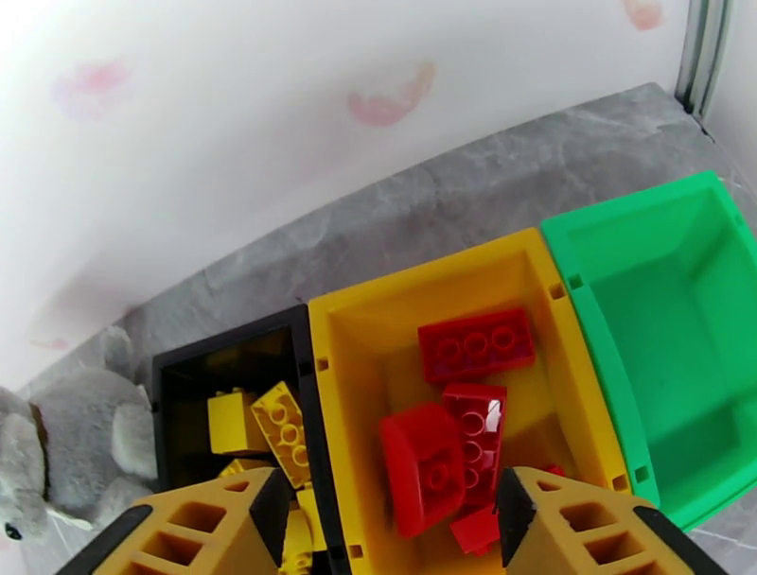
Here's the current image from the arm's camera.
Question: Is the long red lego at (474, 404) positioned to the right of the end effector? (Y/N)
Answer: Y

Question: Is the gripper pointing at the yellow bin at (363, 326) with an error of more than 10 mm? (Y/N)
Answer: Y

